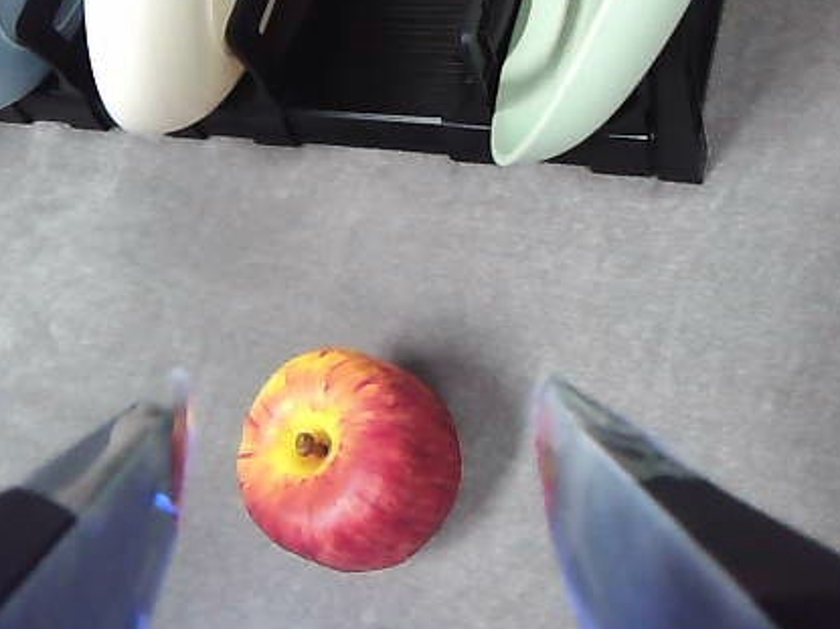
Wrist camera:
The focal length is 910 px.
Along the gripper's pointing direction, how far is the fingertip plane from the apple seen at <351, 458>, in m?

The forward offset of the apple seen at <351, 458> from the gripper's fingertips along the gripper's axis is 0.12 meters.

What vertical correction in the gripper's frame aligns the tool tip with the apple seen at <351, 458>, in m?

For the arm to point straight at the apple seen at <351, 458>, its up/down shift in the gripper's frame is 0.09 meters down.

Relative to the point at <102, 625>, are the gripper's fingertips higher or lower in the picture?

In the picture, the gripper's fingertips appear higher than the point at <102, 625>.

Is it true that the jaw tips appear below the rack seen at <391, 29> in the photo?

Yes.

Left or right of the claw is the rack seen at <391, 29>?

The lateral correction needed for the rack seen at <391, 29> is to the right.

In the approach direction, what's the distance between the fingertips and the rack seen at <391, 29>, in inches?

The axial distance from the jaws to the rack seen at <391, 29> is 12 inches.

